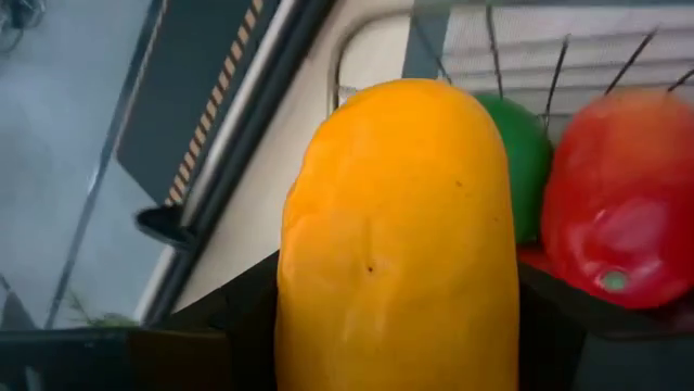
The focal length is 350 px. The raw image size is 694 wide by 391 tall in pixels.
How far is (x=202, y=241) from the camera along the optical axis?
347mm

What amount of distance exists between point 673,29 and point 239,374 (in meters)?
0.258

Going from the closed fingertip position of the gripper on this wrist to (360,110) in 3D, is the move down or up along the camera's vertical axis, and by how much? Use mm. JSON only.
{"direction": "up", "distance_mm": 39}

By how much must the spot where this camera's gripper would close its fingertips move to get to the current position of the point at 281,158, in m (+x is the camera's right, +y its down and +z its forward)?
(-0.069, -0.054, 0.193)

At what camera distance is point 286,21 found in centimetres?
27.2

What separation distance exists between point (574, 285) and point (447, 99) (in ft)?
0.351

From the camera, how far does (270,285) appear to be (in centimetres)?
7.9

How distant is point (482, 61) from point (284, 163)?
17.1cm

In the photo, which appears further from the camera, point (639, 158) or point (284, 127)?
point (284, 127)

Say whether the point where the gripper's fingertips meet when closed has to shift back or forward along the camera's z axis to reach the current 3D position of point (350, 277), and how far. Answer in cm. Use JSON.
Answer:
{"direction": "back", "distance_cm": 4.2}

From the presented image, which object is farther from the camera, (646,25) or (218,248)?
(218,248)

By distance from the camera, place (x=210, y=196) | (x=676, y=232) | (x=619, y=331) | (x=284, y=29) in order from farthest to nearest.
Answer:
1. (x=210, y=196)
2. (x=284, y=29)
3. (x=676, y=232)
4. (x=619, y=331)

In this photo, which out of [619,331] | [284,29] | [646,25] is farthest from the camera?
[284,29]

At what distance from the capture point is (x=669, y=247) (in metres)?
0.120

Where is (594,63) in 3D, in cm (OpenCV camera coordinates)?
(14.1, -7.8, 20.1)

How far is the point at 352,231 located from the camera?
0.227 feet

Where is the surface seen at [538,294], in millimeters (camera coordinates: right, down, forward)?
(39, 20, 72)

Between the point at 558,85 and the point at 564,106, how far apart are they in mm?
13

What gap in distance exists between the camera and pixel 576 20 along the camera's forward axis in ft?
0.664

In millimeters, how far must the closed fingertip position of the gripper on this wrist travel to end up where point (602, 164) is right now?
98

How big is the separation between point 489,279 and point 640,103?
0.436 ft

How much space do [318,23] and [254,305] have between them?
25.5 centimetres

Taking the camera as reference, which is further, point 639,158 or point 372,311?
point 639,158

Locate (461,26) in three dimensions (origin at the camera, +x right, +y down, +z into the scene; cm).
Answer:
(7.3, -11.3, 22.9)

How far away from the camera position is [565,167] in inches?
5.91

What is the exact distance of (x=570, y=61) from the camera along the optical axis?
0.206 meters

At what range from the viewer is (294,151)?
0.296m
